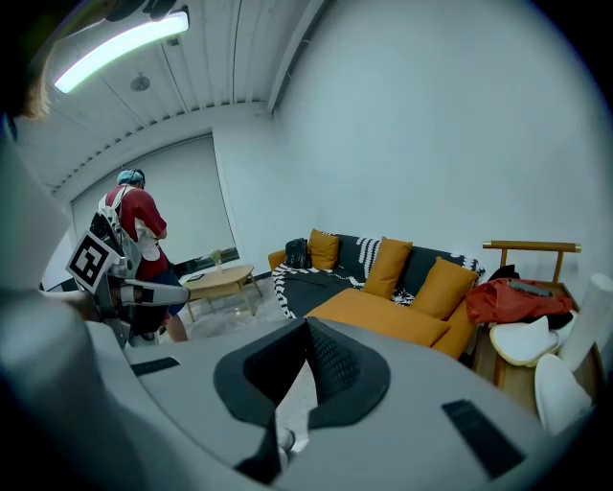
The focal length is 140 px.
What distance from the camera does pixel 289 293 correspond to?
1.044m

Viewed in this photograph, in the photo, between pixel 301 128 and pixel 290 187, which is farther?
pixel 290 187

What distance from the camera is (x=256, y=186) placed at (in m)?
2.013

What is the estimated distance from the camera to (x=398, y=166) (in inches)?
25.82

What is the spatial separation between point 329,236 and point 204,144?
2.498 meters

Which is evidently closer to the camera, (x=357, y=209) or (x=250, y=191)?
(x=357, y=209)

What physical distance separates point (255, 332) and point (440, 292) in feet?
2.151

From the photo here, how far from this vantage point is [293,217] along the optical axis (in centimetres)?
219.1

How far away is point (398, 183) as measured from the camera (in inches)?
27.26

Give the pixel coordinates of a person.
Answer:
(134,225)

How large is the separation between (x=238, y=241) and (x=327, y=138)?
1784 millimetres

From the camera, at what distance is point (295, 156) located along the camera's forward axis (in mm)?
1721

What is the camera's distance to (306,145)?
1.429 meters

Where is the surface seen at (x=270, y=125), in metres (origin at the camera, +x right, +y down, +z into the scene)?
(-0.611, -2.007, 1.935)

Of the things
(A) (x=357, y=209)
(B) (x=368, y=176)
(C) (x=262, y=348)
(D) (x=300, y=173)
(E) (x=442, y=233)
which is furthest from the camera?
(D) (x=300, y=173)

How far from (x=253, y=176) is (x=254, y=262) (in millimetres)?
1307

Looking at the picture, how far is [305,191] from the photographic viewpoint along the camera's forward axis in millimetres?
1731

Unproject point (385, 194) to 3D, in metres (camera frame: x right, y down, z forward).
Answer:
(0.474, -0.321, 0.791)
